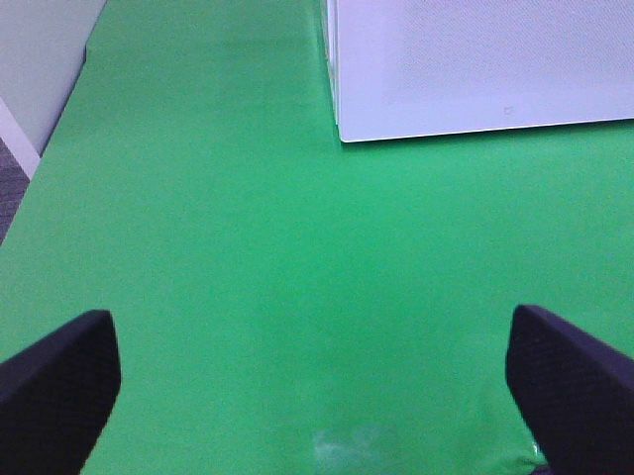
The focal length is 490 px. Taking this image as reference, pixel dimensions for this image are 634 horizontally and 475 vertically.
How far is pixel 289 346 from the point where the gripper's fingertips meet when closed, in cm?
29.1

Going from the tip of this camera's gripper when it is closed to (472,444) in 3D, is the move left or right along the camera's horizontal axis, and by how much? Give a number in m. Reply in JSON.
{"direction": "right", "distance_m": 0.109}

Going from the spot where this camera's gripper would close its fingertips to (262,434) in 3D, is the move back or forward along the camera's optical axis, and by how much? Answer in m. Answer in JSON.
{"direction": "forward", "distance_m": 0.236}

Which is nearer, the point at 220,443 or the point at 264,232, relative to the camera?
the point at 220,443

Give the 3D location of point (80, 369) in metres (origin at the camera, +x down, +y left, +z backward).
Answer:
(0.032, 0.048, -0.102)

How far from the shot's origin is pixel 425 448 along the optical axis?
1.127 feet

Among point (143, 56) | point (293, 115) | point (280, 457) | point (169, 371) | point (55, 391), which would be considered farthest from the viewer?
point (143, 56)

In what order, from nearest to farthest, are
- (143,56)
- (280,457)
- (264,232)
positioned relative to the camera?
(280,457), (264,232), (143,56)

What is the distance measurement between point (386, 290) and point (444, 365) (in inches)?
3.13

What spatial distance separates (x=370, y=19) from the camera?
17.32 inches

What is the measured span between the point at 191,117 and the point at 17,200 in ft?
0.736

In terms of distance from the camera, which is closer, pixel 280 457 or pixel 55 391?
pixel 55 391

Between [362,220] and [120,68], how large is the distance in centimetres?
44.2

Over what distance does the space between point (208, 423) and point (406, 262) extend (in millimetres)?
215

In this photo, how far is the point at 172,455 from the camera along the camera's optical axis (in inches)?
13.85

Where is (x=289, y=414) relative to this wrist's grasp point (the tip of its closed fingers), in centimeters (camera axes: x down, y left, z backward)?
(11.6, 1.9, -24.4)

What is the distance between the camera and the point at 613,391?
3.32 inches

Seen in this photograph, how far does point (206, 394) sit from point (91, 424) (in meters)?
0.290

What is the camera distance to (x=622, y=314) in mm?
403

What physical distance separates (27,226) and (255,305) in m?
0.267

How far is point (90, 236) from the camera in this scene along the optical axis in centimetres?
49.6

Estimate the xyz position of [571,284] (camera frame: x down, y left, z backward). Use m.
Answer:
(0.059, -0.220, -0.424)

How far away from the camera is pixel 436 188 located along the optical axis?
0.509 meters

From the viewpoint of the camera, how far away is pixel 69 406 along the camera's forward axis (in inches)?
3.88

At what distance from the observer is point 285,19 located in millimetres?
766

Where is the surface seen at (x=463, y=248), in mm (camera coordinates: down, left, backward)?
(31, -138, -456)

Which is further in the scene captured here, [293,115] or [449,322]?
[293,115]
